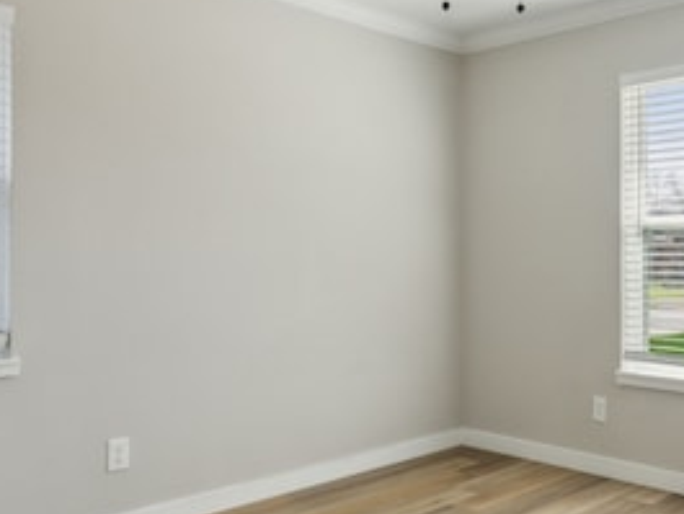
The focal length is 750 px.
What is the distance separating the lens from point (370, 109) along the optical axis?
429 cm

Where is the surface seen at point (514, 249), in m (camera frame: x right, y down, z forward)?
(1.04, -0.04, 4.36)

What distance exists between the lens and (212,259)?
12.3ft

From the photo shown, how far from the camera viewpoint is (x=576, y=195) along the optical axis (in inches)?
158

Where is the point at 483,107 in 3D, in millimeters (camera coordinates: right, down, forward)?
(889, -924, 4547)

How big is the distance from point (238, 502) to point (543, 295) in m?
1.93

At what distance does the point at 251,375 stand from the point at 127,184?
106 centimetres

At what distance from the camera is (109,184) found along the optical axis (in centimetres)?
346

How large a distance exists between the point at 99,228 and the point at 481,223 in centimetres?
215

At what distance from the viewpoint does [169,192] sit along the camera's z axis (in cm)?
361

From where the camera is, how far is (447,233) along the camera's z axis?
4.64 meters

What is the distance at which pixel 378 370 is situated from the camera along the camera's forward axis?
4319 millimetres

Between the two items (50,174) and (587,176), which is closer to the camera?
(50,174)

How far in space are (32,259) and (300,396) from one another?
141 centimetres

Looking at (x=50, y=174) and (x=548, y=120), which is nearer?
(x=50, y=174)

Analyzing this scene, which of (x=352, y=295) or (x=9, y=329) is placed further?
(x=352, y=295)

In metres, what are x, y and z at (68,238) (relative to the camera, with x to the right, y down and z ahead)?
(-1.05, -0.07, 3.36)

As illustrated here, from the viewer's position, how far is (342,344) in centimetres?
417

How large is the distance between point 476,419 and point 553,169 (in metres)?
1.64

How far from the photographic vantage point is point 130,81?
3513 millimetres

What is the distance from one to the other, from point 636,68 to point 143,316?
8.80 feet
